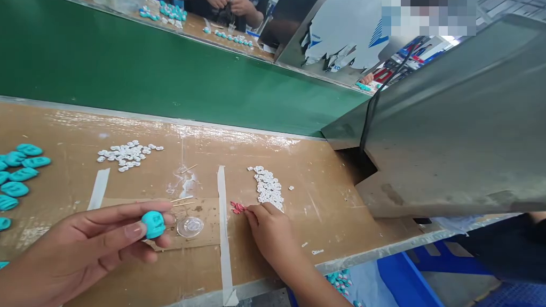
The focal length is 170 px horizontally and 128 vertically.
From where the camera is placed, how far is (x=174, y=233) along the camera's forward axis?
8.70 inches

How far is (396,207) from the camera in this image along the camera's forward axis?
47.8 centimetres

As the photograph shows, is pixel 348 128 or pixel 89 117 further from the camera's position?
pixel 348 128

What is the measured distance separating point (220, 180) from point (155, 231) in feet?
0.685

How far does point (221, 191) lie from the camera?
1.022ft

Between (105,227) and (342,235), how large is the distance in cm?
44.4

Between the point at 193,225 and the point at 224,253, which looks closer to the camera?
the point at 193,225

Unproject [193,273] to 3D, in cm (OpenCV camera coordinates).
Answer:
(-11.0, 22.8, 20.8)

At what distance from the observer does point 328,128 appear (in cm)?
66.7

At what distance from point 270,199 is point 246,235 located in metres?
0.104

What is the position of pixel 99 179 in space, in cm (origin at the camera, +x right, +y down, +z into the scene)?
(-27.2, 5.3, 20.8)

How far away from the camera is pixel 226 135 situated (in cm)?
41.5

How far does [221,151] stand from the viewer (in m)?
0.372

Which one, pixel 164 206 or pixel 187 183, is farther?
pixel 187 183

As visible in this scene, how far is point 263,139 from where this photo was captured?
48.0 cm

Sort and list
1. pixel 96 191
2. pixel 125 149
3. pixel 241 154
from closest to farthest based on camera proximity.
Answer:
pixel 96 191 → pixel 125 149 → pixel 241 154

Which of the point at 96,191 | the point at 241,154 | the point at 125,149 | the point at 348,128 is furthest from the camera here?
the point at 348,128

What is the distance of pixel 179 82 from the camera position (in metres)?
1.088

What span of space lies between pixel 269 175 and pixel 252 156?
7.3 cm

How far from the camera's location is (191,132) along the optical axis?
1.192ft

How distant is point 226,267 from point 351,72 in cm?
139.0

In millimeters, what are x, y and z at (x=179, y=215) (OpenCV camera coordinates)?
(-149, 135, 241)

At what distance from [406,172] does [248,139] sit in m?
0.384
